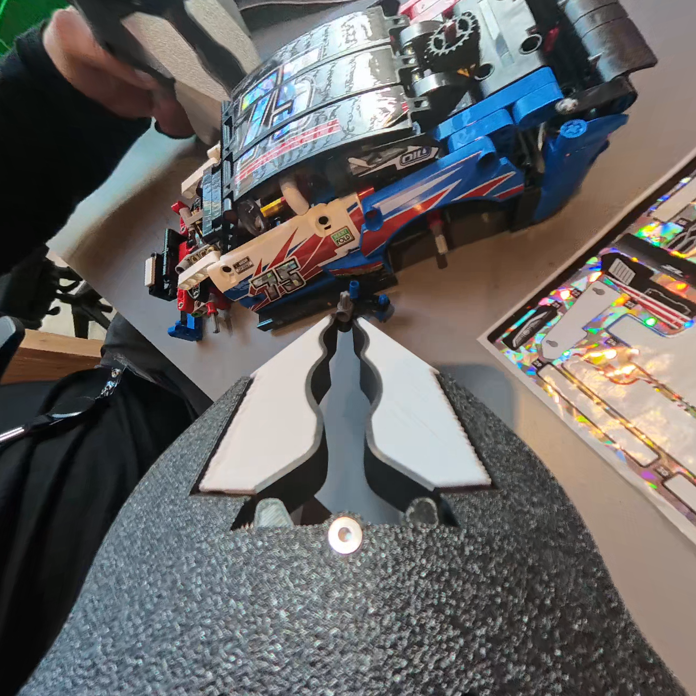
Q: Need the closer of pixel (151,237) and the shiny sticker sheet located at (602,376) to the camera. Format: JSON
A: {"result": "shiny sticker sheet located at (602,376)"}
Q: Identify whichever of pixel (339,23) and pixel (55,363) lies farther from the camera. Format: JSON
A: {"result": "pixel (55,363)"}
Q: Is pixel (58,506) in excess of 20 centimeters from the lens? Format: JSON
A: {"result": true}
